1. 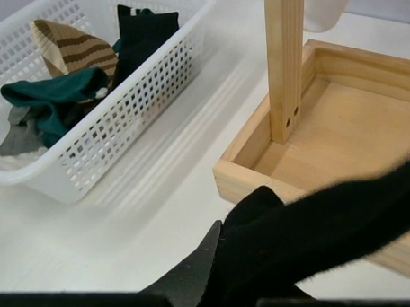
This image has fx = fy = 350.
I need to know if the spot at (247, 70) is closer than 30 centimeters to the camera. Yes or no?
no

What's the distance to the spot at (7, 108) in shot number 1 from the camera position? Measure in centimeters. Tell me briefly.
52.2 centimeters or so.

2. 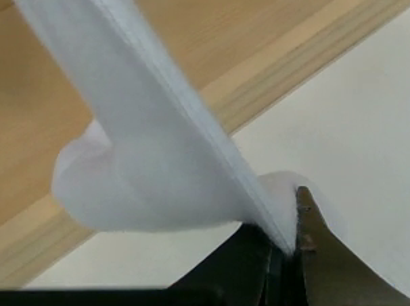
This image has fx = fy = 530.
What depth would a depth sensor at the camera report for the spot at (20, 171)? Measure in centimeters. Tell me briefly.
Estimated at 39.5 centimeters.

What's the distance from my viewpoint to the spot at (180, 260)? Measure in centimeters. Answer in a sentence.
I'd say 35.3 centimeters.

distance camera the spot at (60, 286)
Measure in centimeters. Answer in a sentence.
It's 35.6 centimeters away.

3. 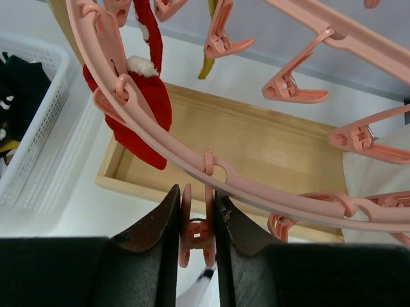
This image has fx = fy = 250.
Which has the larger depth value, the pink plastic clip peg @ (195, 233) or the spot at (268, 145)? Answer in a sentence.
The spot at (268, 145) is more distant.

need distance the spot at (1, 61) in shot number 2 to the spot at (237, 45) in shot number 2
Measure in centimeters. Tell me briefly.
About 18.8 centimeters.

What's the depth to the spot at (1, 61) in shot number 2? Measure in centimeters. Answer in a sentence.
The spot at (1, 61) in shot number 2 sits about 44.4 centimeters away.

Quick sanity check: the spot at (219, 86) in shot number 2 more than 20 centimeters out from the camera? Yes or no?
yes

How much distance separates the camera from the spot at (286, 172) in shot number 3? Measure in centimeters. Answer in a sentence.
I'd estimate 52.8 centimeters.

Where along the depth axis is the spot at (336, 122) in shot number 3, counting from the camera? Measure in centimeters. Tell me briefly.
58.7 centimeters or so.

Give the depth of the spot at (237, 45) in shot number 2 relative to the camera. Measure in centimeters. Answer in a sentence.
I'd say 42.3 centimeters.

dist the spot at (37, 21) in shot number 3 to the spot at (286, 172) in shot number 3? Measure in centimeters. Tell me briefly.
roughly 69.1 centimeters

